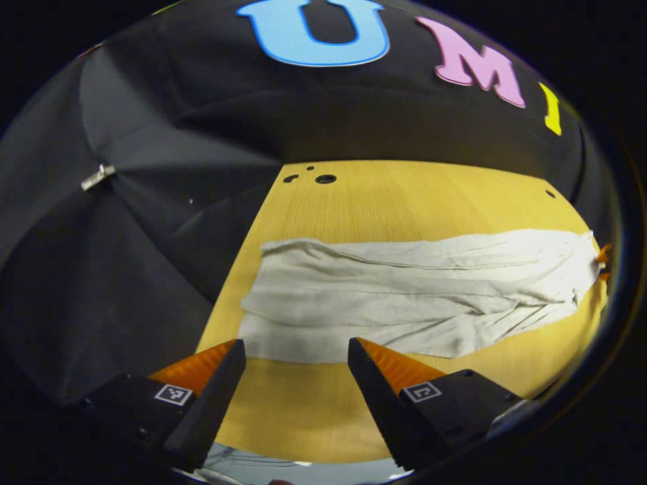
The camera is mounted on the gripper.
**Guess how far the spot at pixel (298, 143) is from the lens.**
581 mm.

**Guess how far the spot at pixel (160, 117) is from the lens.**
400 mm.

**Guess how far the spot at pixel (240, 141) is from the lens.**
556 mm.

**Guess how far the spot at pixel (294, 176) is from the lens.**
583 mm.

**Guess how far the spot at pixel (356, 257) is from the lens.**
304 mm.

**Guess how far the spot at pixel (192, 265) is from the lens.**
551 mm.

